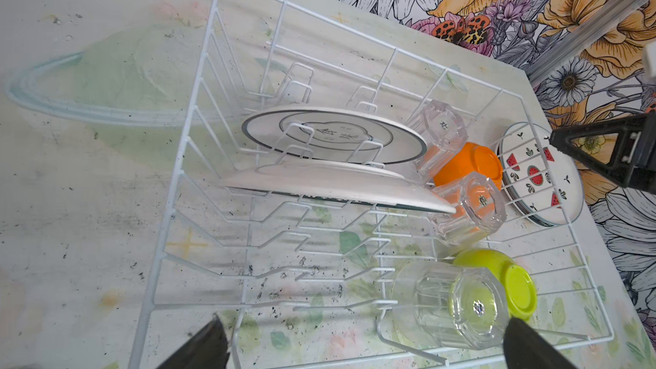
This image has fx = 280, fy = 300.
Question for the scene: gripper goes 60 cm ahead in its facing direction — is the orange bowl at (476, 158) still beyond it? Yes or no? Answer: No
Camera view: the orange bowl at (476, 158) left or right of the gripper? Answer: Right, I think.
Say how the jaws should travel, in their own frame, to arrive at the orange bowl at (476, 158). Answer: Shift 15.7 cm right, 6.8 cm down and 30.0 cm forward.
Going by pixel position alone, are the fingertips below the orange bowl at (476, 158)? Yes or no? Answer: Yes.
